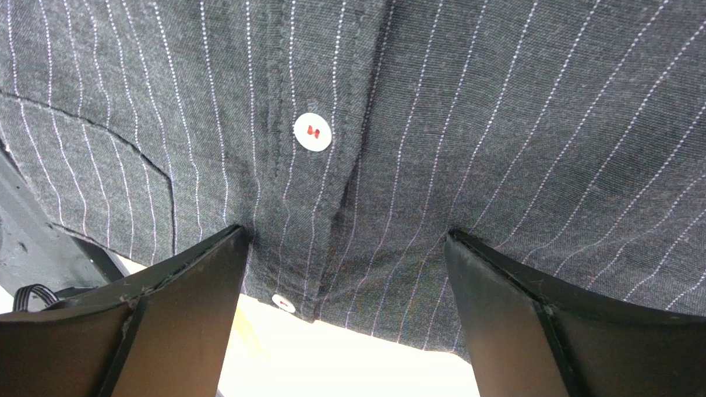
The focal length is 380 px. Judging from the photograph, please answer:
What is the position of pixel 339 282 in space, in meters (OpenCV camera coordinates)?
(-0.006, 0.034, 0.156)

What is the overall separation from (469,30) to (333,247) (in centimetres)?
8.5

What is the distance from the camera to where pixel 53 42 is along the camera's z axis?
12.7cm

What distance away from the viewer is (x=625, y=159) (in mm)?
105

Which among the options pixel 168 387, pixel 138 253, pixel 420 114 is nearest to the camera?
pixel 168 387

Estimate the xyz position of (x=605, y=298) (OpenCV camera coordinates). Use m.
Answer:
(0.054, 0.021, 0.080)

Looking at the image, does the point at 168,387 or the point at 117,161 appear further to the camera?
the point at 117,161

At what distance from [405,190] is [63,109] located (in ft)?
0.439

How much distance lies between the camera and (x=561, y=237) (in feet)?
0.410

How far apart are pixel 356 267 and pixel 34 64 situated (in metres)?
0.141

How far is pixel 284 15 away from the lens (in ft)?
0.322

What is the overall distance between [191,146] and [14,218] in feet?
0.619

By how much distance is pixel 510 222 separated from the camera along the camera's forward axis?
0.126m

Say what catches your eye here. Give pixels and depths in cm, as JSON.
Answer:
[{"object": "button placket", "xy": [313, 132], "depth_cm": 11.5}]

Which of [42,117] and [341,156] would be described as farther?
[42,117]

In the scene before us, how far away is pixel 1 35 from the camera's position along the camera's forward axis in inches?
5.09

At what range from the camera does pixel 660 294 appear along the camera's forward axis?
13.2 cm

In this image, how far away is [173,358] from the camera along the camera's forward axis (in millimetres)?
89
